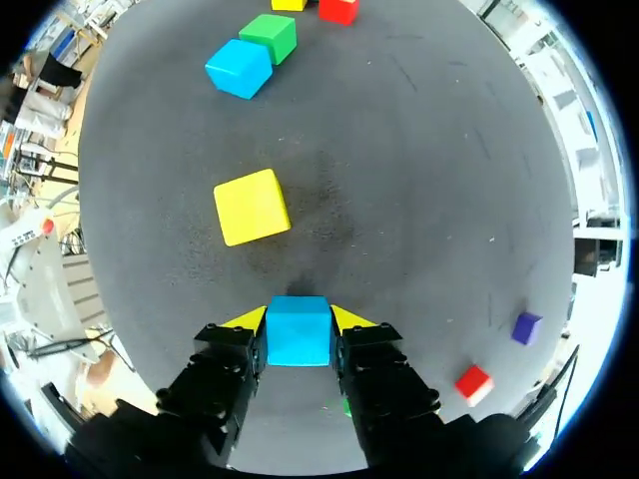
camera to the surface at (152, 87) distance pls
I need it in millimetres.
118 millimeters.
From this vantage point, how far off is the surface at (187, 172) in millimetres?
121 millimeters.
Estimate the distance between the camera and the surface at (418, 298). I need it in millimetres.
123 millimeters.
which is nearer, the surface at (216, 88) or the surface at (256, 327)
The surface at (256, 327).
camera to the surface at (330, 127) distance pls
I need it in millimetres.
120 millimeters.
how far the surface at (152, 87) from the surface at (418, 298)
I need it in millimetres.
280 millimeters.
